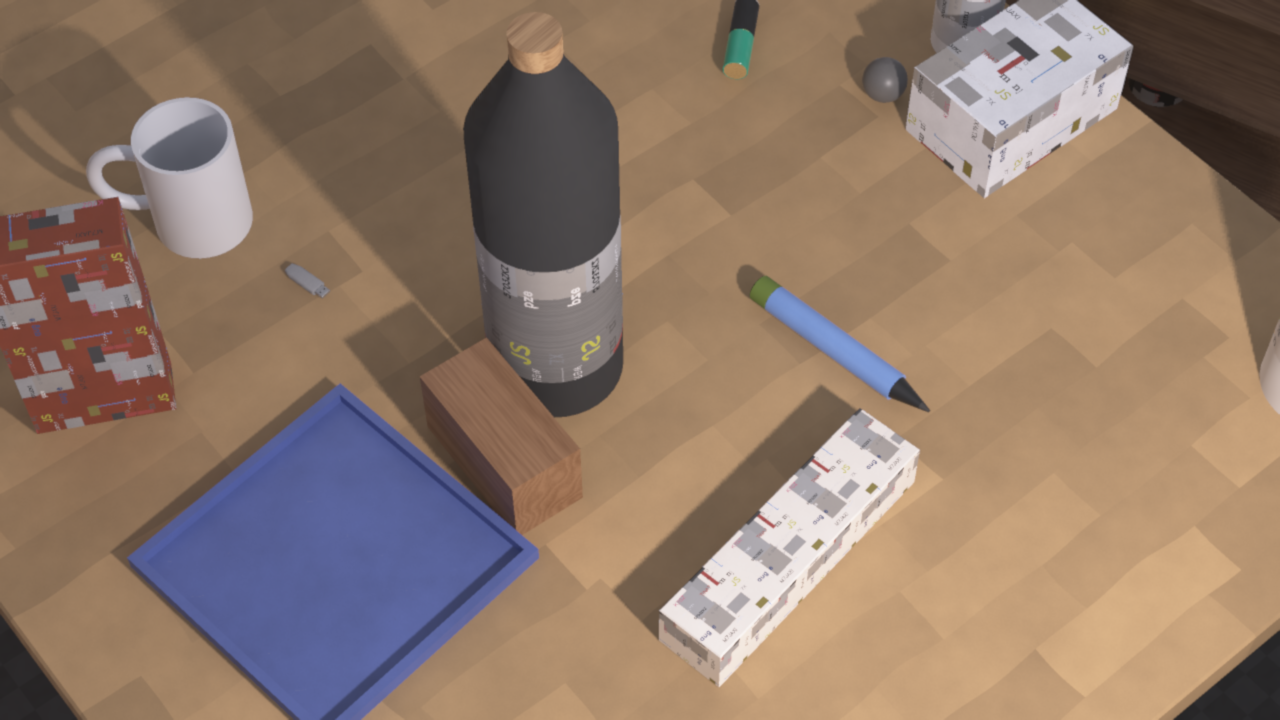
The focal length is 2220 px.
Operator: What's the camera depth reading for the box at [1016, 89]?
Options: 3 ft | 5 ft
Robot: 5 ft
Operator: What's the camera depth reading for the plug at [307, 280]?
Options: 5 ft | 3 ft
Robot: 5 ft
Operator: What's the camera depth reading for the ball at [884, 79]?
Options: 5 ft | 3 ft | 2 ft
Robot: 5 ft
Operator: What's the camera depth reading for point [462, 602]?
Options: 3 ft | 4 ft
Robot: 4 ft
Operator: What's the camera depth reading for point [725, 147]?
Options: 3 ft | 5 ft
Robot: 5 ft
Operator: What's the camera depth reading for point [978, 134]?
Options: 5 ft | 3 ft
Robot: 5 ft
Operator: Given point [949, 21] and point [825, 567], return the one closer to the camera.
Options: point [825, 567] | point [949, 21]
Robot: point [825, 567]
